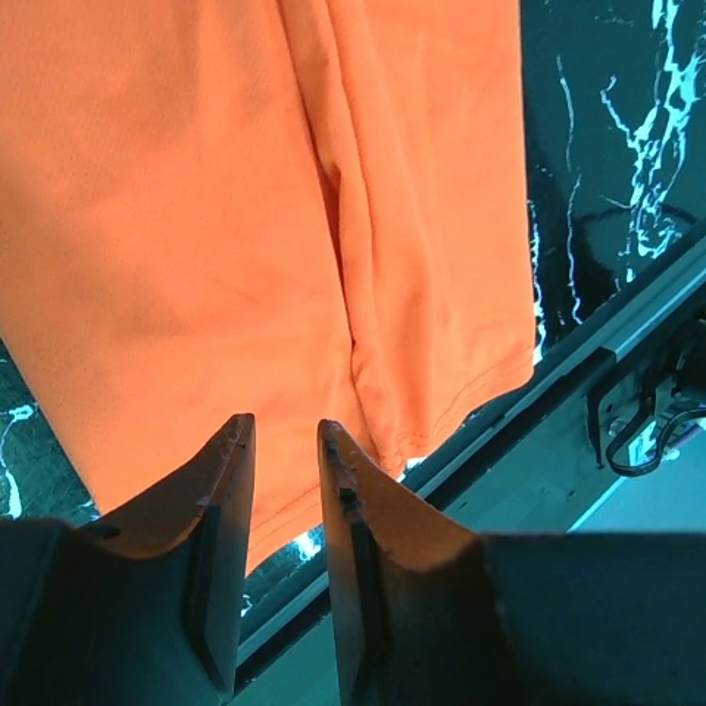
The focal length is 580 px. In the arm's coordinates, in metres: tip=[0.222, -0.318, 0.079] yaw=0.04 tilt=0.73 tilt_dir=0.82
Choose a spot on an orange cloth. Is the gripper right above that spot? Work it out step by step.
Orange cloth: pixel (211, 209)
Where the gripper would land: (189, 355)
Offset right in the image ~ 0.010 m
Offset up in the image ~ 0.049 m
Image right, in the arm's axes = (cos(yaw), sin(yaw)) = (cos(0.04), sin(0.04)) = (0.999, 0.040)
Image up, in the arm's axes = (-sin(yaw), cos(yaw)) = (-0.040, 0.999)
Move = offset right * image right + offset up * image up = 0.010 * (0.999, 0.040) + 0.049 * (-0.040, 0.999) = (0.008, 0.049) m
New position = tip + move = (0.222, -0.318) + (0.008, 0.049) = (0.230, -0.269) m
Distance to move = sqrt(0.008**2 + 0.049**2) = 0.050 m
Lined up (within 0.02 m)? 0.050 >= 0.02, so no
